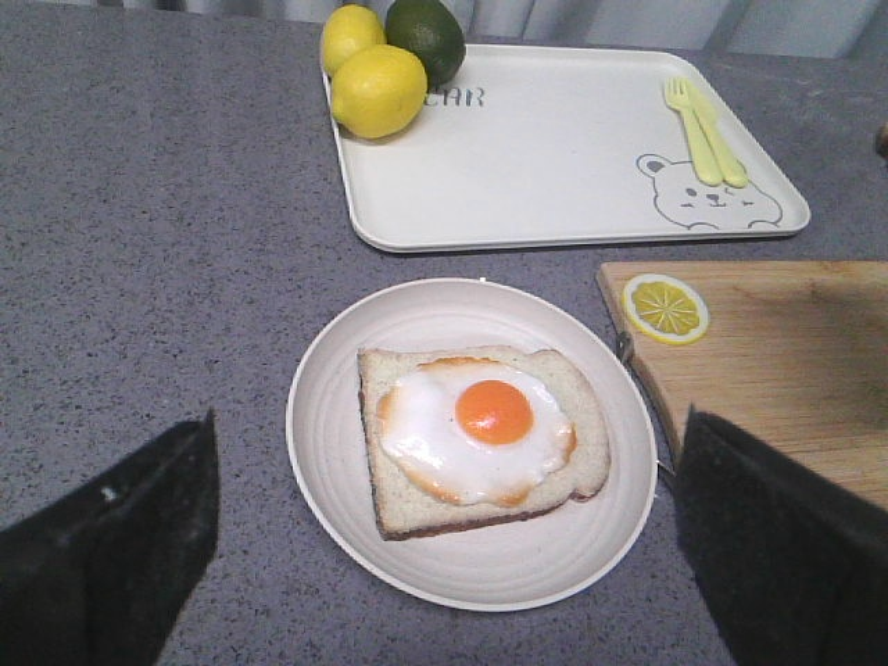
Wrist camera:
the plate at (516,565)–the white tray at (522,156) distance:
34.2 centimeters
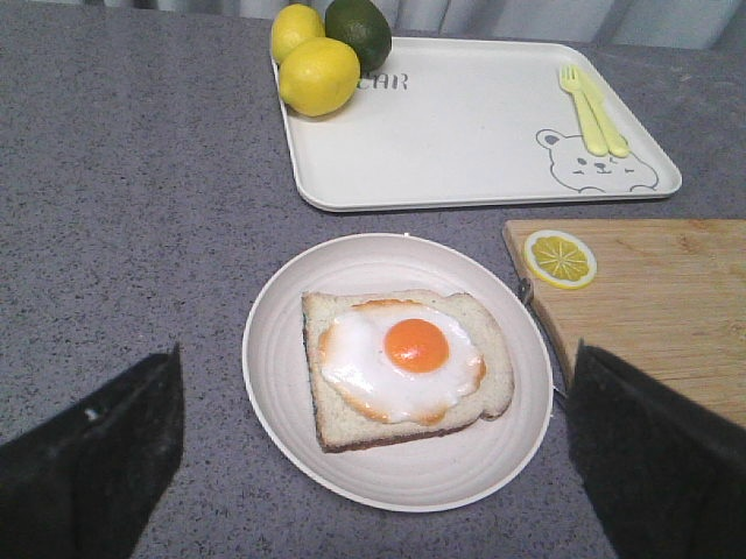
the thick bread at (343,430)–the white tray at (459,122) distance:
35.8 centimeters
